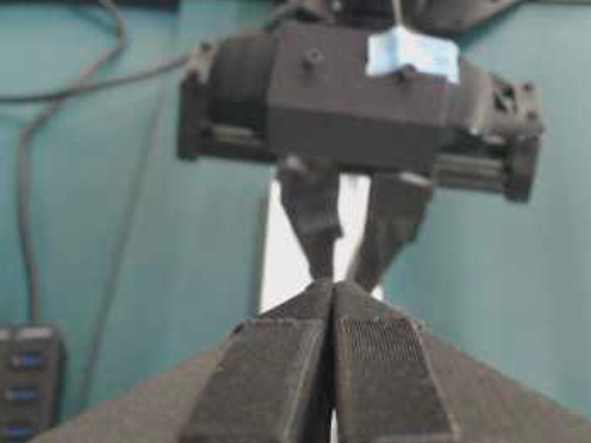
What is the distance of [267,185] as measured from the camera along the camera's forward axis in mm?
641

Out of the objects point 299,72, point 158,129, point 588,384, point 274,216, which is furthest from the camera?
point 158,129

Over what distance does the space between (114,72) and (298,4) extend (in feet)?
0.435

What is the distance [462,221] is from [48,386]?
0.801ft

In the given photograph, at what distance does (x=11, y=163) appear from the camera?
26.40 inches

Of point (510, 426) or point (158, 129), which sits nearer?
point (510, 426)

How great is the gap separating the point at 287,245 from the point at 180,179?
3.87 inches

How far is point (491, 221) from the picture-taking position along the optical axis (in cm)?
61.2

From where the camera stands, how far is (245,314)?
1.864ft

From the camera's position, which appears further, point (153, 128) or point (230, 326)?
point (153, 128)

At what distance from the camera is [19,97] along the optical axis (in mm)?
715

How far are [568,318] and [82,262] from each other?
266 millimetres

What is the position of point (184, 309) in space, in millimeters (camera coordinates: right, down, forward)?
(-58, 47, 573)

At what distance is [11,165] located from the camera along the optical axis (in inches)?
26.35

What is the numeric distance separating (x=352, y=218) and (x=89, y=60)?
0.255 metres

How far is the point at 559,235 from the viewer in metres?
0.603

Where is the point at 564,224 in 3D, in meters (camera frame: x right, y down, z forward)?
(0.153, 0.002, 0.609)

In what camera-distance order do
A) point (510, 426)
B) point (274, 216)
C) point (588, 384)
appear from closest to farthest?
point (510, 426), point (588, 384), point (274, 216)

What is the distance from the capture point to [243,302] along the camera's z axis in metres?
0.574

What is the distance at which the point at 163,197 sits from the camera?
0.637 m

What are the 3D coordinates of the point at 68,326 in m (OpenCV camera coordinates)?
(-0.118, 0.055, 0.572)

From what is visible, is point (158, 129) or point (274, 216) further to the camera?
point (158, 129)

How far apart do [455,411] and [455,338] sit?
1.517ft
